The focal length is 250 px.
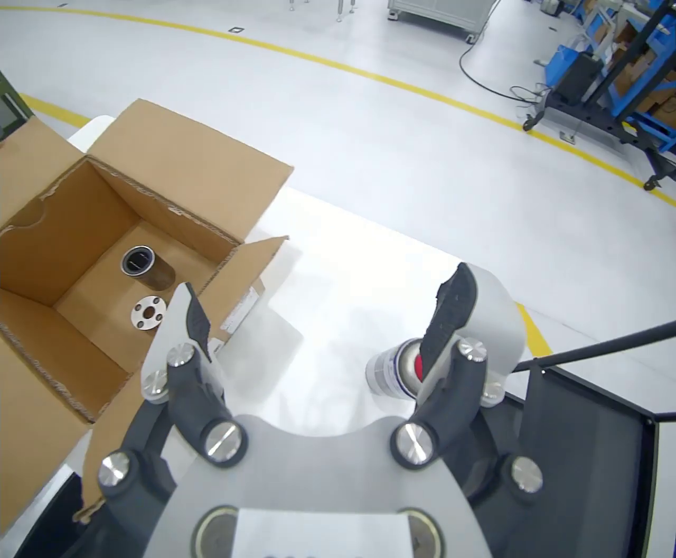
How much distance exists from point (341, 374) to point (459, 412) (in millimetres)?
361

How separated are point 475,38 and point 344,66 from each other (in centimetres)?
153.1

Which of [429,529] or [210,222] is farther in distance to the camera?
[210,222]

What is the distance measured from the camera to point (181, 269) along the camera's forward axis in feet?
1.476

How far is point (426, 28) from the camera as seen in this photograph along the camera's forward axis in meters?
2.467

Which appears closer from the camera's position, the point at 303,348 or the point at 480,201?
the point at 303,348

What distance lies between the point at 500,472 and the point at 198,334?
0.338ft

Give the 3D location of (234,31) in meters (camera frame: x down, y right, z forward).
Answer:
(-2.233, -0.900, 2.229)

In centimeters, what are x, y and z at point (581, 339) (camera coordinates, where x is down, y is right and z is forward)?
(32.9, 115.3, 106.0)

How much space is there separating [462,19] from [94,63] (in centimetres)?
343.8

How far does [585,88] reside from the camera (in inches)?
61.41

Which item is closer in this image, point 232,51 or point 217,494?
point 217,494

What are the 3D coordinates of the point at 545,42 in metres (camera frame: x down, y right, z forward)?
(-2.611, 2.502, 2.548)

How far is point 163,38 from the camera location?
212.9 centimetres

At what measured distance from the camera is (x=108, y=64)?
76.06 inches

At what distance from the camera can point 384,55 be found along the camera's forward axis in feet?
7.002

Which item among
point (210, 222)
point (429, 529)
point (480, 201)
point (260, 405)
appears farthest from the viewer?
point (480, 201)

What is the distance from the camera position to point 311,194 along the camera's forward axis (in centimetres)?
139.0

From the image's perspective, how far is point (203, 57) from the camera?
1.994 meters

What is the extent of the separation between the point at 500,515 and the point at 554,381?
797mm

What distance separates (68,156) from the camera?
347 millimetres

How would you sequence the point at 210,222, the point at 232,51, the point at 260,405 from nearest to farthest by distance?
the point at 210,222 → the point at 260,405 → the point at 232,51

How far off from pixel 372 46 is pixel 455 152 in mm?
1477
